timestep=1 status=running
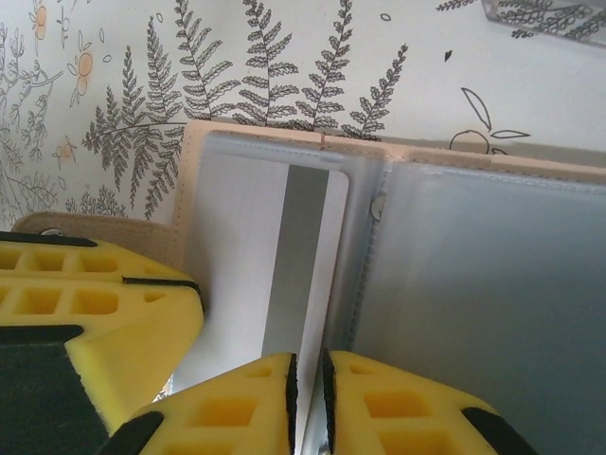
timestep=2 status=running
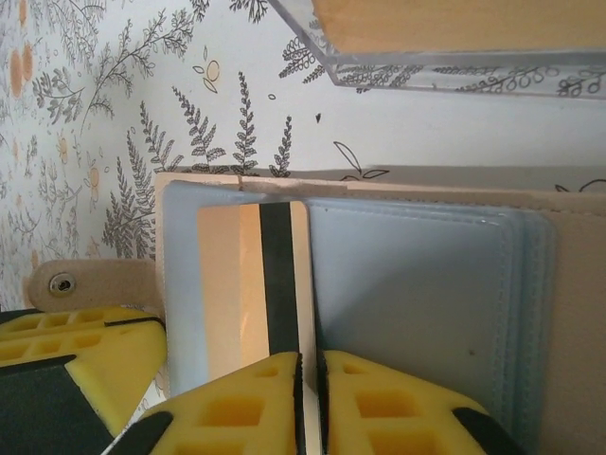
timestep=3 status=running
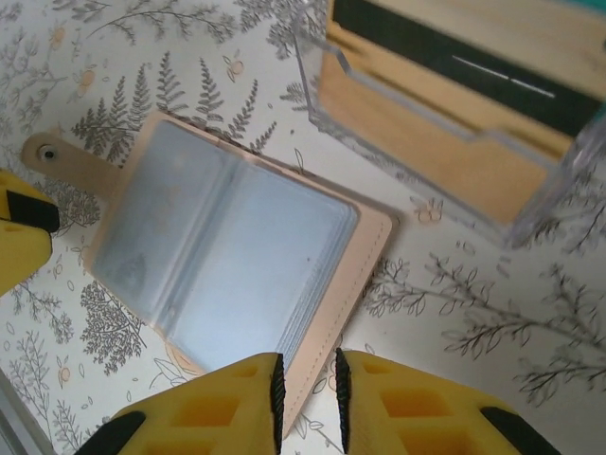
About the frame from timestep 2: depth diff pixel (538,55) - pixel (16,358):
-0.061 m
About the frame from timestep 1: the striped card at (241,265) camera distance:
0.112 m
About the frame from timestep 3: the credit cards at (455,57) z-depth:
0.110 m
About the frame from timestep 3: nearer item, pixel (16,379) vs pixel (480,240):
pixel (480,240)
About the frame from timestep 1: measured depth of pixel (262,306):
0.107 m
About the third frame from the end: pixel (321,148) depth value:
0.103 m
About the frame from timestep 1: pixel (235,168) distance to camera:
0.114 m
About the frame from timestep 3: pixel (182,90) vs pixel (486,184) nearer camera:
pixel (486,184)
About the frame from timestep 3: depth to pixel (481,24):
0.101 m
